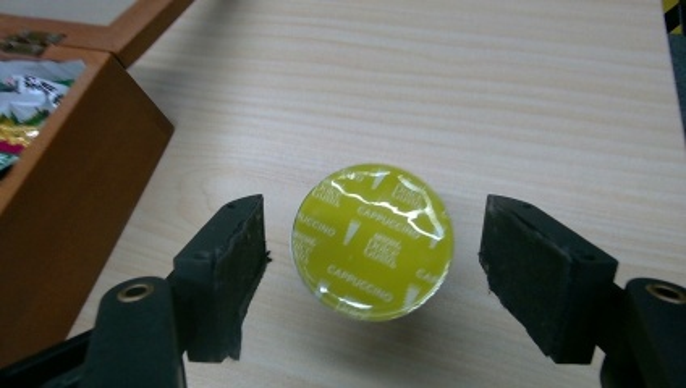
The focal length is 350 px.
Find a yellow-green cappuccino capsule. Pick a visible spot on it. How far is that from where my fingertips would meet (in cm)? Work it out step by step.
Where the fingertips would meet: at (370, 214), depth ~ 11.2 cm
Yellow-green cappuccino capsule: at (372, 230), depth ~ 11.4 cm
Ahead = object depth - fingertip depth = 11.4 - 11.2 = 0.2 cm
Right of the fingertips ~ 0.1 cm
Down from the fingertips ~ 0.5 cm
Straight-line distance = sqrt(ahead**2 + right**2 + down**2) = sqrt(0.2**2 + 0.1**2 + 0.5**2) = 0.5 cm
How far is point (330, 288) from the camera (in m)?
0.11
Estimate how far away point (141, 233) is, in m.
0.16
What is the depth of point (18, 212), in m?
0.12
